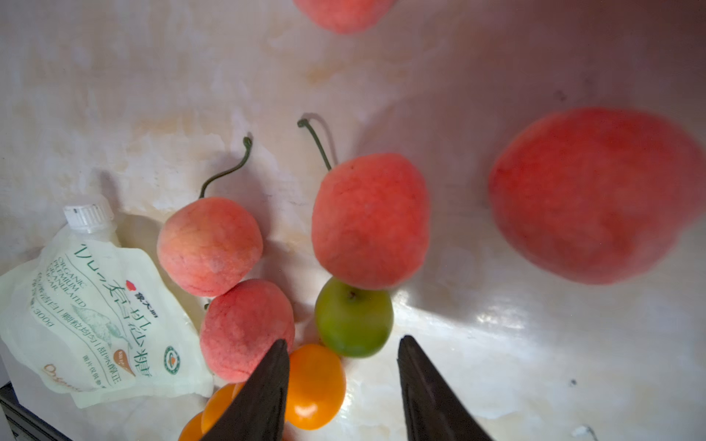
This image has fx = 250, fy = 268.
1. In the unaltered camera image, is the white printed pouch near column 95, row 312 to the left or right of the gripper?
left
2. If this photo were rotated a full 360 degrees, would the white printed pouch near column 95, row 312 end up to the left or right of the orange near column 313, row 386?
left
